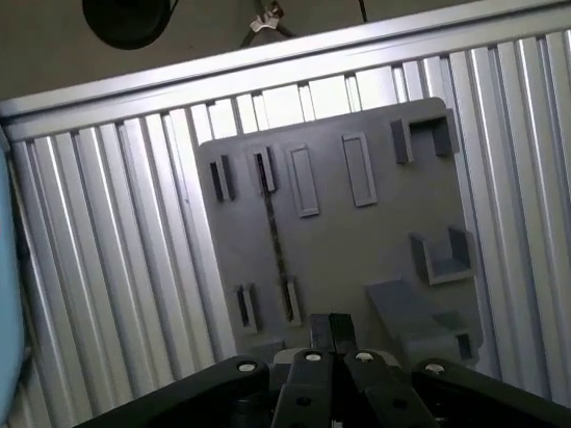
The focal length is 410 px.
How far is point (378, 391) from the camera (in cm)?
9.7
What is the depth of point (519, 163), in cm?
33.9
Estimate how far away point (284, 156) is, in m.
0.332
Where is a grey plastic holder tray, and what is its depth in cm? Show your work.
Position in the image: (360, 184)
Edge pixels: (220, 272), (462, 228)
Apparent size = √((462 - 220)² + (272 - 228)²) = 246 px
Physical size ≈ 19.9 cm
Distance from the camera = focal length · physical size / apparent size = 410 · 19.9 / 246 = 33.2 cm
